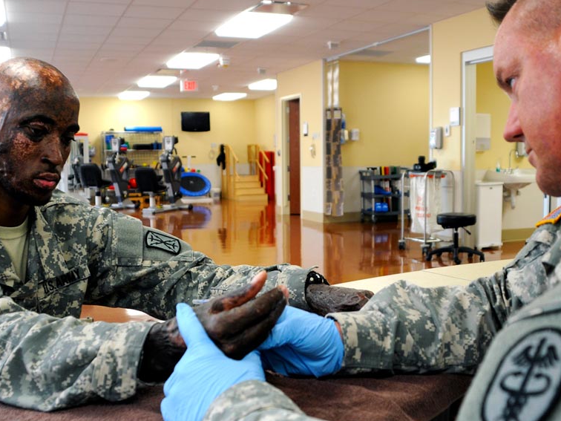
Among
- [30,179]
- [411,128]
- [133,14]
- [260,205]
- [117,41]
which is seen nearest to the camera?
[30,179]

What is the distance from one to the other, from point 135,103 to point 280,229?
29.2 feet

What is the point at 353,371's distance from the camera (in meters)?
1.10

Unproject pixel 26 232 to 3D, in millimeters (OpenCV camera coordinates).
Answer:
(-681, 60, 1581)

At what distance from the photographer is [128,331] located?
103 centimetres

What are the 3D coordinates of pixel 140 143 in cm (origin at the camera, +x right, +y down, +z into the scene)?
(-385, -184, 1614)

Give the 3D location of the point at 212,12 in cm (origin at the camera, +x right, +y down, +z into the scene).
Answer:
(-78, -228, 673)

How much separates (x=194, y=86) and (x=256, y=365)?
39.0 feet

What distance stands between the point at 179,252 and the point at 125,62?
30.5 feet

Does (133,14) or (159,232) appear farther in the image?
(133,14)

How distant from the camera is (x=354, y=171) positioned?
10084 mm

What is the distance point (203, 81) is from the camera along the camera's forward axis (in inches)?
503

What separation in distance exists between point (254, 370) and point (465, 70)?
659 cm

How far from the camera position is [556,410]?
1.47 ft

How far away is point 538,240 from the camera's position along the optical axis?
1.26 m

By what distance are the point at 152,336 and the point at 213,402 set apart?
295 mm

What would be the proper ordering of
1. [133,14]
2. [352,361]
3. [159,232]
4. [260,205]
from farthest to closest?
[260,205] → [133,14] → [159,232] → [352,361]

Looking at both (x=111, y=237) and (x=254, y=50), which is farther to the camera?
(x=254, y=50)

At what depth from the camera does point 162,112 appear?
16.6 meters

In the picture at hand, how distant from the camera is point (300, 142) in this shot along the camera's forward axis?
10639mm

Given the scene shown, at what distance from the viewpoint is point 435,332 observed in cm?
115

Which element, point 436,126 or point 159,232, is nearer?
point 159,232

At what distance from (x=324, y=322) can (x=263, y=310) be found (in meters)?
0.20
